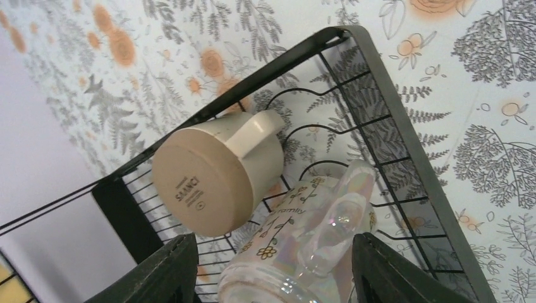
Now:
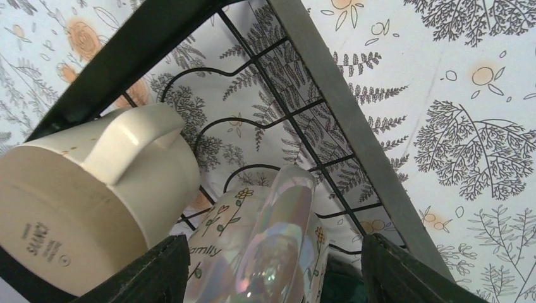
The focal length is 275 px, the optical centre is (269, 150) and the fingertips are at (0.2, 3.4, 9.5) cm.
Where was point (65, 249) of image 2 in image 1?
[204, 197]
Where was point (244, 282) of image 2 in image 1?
[331, 220]
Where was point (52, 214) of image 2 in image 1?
[208, 171]
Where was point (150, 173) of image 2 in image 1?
[260, 156]
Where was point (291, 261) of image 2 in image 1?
[358, 216]
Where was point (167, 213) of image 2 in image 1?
[265, 185]
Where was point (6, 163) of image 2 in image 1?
[183, 137]
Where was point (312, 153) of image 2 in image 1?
[373, 155]
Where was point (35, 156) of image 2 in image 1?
[198, 135]
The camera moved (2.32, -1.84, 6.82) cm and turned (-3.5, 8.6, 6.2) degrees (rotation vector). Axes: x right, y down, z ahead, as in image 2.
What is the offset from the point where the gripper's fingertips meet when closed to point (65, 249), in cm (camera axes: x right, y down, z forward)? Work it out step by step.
Same point in image 1: (204, 197)
Lens distortion: small
Corrected for the turn = (204, 197) rotated by (3.5, -8.6, -6.2) degrees = (164, 191)
Shift in x = 164 - 65 = 99 px
Pixels from centre = 164 - 269 = -105 px
Depth = (focal length × move right - pixels from centre × move ahead) / shift = (275 × 2.32 - (-105) × 6.82) / 99 = (638 - (-716.1)) / 99 = 1354.1 / 99 = 13.7 cm
Right of the camera ≈ -10.3 cm
Down from the camera ≈ 5.0 cm
Offset = (right, down, depth) - fingertips = (-10.3, 5.0, 13.7) - (0.2, 3.4, 9.5) = (-10.5, 1.6, 4.2) cm
Between the fingers? no
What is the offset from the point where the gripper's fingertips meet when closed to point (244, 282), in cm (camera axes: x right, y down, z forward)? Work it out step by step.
Same point in image 1: (331, 220)
Lens distortion: small
Corrected for the turn = (331, 220) rotated by (3.5, -8.6, -6.2) degrees = (294, 196)
Shift in y = 196 - 282 = -86 px
Pixels from centre = 196 - 150 = 46 px
Depth = (focal length × move down - pixels from centre × move ahead) / shift = (275 × (-1.84) - 46 × 6.82) / (-86) = (-506 - 313.72) / (-86) = -819.72 / (-86) = 9.5 cm
Right of the camera = (x - centre x) × depth / focal length = (244 - 269) × 9.5 / 275 = -0.9 cm
Down from the camera = (y - centre y) × depth / focal length = (282 - 150) × 9.5 / 275 = 4.6 cm
Offset = (right, down, depth) - fingertips = (-0.9, 4.6, 9.5) - (0.2, 3.4, 9.5) = (-1.1, 1.2, 0.0) cm
Between the fingers? maybe
